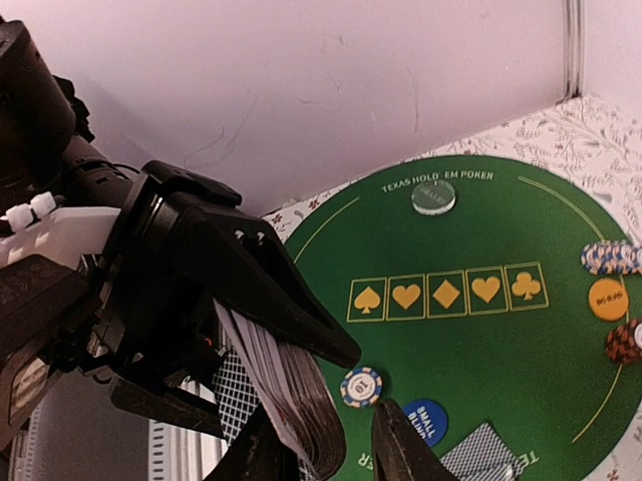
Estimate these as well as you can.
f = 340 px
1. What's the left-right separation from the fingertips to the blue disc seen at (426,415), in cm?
Maybe 9.5 centimetres right.
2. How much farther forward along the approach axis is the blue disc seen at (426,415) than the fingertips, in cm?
Still 11.9 centimetres.
